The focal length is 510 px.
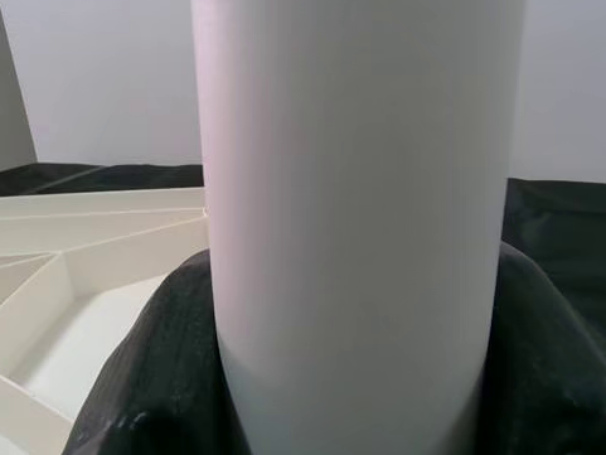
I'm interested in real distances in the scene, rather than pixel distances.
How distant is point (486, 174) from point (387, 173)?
1.3cm

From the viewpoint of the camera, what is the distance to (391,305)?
0.055 metres

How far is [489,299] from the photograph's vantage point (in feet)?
0.202

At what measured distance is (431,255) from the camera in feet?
0.181

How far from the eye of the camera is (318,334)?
5.6 centimetres

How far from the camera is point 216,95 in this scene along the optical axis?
0.059 m

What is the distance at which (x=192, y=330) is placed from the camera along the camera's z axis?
2.45 inches

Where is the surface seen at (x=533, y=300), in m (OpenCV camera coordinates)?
(0.028, 0.009, 0.064)

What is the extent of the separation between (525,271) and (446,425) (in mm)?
23

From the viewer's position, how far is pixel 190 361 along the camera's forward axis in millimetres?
59

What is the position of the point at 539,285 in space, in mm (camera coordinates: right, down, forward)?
(31, 7, 67)

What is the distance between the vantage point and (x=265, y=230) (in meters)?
0.056

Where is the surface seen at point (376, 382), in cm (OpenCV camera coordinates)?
(0.8, 1.7, 5.7)

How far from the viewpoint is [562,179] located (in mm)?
514

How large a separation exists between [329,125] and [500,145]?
21mm

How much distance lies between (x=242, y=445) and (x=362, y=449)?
16 millimetres

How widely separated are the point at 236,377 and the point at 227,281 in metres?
0.012
